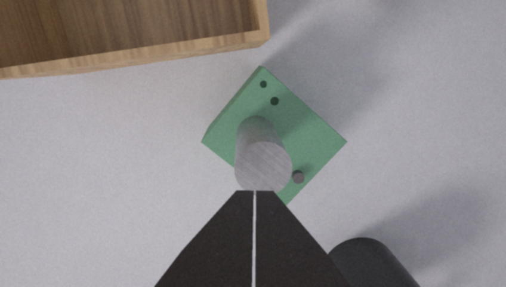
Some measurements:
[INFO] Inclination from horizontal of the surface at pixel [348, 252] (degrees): 88
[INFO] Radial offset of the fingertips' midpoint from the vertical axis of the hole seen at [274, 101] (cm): 3.4
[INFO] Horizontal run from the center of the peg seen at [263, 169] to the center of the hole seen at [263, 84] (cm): 3.6
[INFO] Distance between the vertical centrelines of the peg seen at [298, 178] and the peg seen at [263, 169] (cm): 4.5
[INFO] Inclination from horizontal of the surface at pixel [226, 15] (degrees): 0
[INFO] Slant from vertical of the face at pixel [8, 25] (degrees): 0
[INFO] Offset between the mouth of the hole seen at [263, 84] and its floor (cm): 0.5
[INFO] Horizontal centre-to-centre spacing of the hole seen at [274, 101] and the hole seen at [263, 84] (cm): 1.4
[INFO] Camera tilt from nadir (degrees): 16
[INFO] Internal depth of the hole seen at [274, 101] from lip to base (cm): 0.8
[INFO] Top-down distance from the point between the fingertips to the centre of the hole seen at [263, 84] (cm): 4.1
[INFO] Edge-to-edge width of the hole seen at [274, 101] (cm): 0.6
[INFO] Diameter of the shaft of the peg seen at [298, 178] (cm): 0.9
